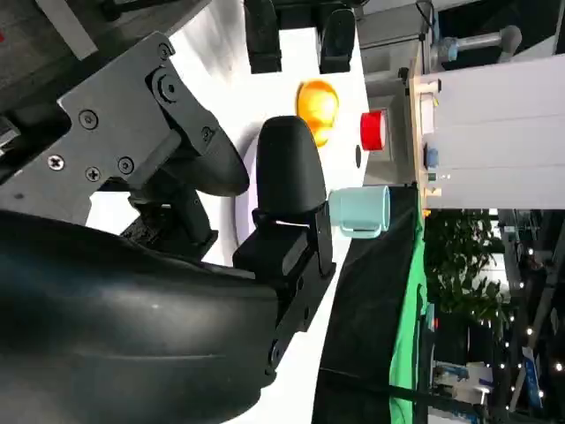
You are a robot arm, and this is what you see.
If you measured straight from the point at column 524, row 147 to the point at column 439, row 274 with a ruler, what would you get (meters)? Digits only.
2.21

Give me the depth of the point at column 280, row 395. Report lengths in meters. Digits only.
0.42

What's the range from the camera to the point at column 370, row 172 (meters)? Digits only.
2.14

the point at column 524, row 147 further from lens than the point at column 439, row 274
nope

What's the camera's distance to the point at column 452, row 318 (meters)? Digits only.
2.91

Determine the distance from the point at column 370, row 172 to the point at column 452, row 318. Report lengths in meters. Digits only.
1.64

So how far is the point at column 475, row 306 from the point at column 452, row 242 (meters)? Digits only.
0.72

